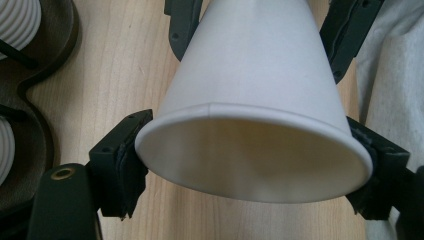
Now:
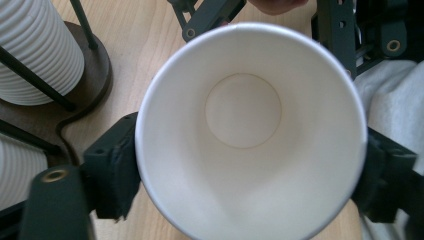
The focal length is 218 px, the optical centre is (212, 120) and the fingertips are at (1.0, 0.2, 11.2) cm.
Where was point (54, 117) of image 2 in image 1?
[12, 77]
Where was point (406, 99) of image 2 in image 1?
[422, 41]
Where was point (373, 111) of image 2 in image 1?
[384, 58]
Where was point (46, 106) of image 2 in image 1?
[0, 64]
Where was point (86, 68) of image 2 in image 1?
[44, 15]
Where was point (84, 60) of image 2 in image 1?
[40, 6]
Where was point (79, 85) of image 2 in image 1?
[38, 36]
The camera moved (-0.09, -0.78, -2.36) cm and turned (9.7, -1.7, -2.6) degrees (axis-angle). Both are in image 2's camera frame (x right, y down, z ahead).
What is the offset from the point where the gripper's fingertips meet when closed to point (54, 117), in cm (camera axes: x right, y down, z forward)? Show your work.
Match in image 1: (12, 77)
Lens distortion: small
Without the rotation = (12, 77) rotated by (-9.7, 1.7, 2.6) degrees = (29, 107)
Disparity in x = 29 - 54 = -25 px
Pixels from centre = 29 - 212 = -183 px
Depth = (focal length × move right - pixels from centre × move ahead) / disparity = (218 × (-0.09) - (-183) × (-2.36)) / (-25) = (-19.62 - 431.88) / (-25) = -451.5 / (-25) = 18.1 cm
Right of the camera = (x - centre x) × depth / focal length = (54 - 212) × 18.1 / 218 = -13.1 cm
Down from the camera = (y - centre y) × depth / focal length = (117 - 120) × 18.1 / 218 = -0.2 cm
From the fingertips = (right, down, depth) - fingertips = (-13.1, -0.2, 18.1) - (1.0, 0.2, 11.2) = (-14.1, -0.4, 6.9) cm
Between the fingers? no
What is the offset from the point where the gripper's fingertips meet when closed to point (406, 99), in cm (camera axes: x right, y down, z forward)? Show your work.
Match in image 1: (422, 41)
Lens distortion: small
Without the rotation = (422, 41) rotated by (-9.7, 1.7, 2.6) degrees = (428, 88)
Disparity in x = 428 - 406 = 22 px
Pixels from centre = 428 - 212 = 216 px
Depth = (focal length × move right - pixels from centre × move ahead) / disparity = (218 × (-0.09) - 216 × (-2.36)) / 22 = (-19.62 - (-509.76)) / 22 = 490.14 / 22 = 22.3 cm
Right of the camera ≈ 20.1 cm
Down from the camera ≈ -2.1 cm
From the fingertips = (right, down, depth) - fingertips = (20.1, -2.1, 22.3) - (1.0, 0.2, 11.2) = (19.1, -2.3, 11.1) cm
Between the fingers? no
